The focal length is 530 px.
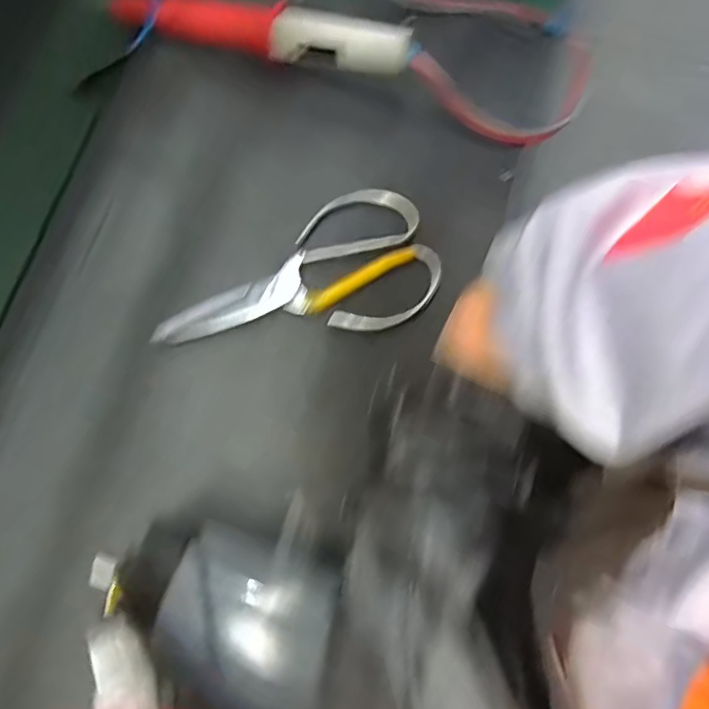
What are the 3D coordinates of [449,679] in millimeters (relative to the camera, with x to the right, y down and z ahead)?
(32, 110, 180)

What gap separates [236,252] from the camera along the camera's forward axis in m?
0.494

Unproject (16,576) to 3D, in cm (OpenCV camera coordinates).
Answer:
(-23.6, 15.4, 37.0)

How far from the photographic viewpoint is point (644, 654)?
0.188 metres

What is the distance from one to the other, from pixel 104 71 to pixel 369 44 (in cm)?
22.0

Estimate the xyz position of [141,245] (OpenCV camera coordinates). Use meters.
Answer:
(-0.193, -0.099, 0.480)

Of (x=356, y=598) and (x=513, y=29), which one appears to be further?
(x=513, y=29)

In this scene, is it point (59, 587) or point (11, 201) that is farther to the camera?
point (11, 201)

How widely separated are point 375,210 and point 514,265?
0.665 ft

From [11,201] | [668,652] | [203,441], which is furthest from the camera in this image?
[11,201]

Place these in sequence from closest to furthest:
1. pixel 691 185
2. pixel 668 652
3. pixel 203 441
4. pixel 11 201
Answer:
pixel 668 652, pixel 691 185, pixel 203 441, pixel 11 201

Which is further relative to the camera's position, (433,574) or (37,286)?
(37,286)

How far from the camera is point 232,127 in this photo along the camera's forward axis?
0.449 m

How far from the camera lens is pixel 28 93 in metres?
0.440

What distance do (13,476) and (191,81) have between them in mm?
344

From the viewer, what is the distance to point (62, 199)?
0.461m

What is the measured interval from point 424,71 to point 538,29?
0.121m

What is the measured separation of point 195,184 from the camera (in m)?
0.469

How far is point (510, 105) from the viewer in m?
0.510

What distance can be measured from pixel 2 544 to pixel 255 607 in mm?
219

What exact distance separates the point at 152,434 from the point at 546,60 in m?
0.450

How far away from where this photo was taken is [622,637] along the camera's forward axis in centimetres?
19.3

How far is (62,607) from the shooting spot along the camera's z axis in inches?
14.35
